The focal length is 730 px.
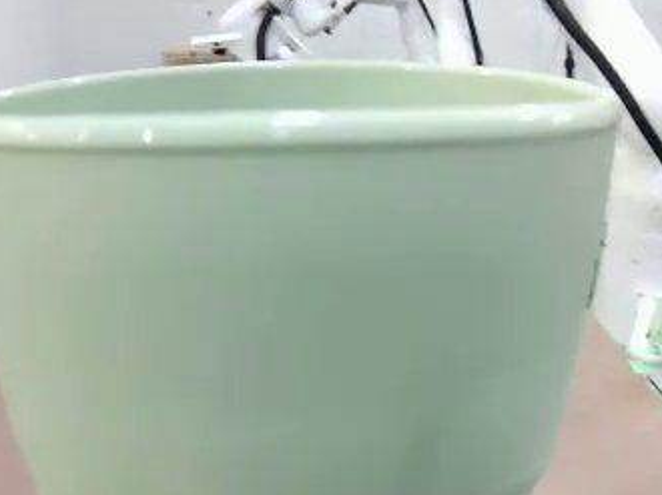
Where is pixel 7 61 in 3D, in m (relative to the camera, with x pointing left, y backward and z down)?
(1.294, -2.716, -0.794)

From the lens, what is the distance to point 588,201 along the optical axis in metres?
0.064

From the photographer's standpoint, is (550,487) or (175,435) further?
(550,487)

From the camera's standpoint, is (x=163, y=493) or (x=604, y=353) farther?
(x=604, y=353)

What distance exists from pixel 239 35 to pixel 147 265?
1141mm

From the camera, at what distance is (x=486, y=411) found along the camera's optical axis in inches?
2.55

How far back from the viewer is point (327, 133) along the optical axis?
4.9cm

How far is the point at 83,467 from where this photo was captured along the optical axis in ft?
0.212

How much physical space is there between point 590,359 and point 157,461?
627 mm

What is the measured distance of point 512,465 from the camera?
0.237 feet

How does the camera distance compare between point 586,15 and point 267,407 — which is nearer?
point 267,407

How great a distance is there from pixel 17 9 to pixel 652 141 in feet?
8.957

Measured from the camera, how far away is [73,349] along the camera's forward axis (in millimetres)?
58

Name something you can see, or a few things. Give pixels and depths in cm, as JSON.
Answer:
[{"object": "held mint cup", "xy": [275, 391], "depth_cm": 5.7}]

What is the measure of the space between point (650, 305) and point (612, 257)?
0.276 ft

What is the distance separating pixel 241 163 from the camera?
49mm

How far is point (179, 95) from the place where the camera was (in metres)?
0.107

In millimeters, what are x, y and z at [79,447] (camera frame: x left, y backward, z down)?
(23, -63, 19)
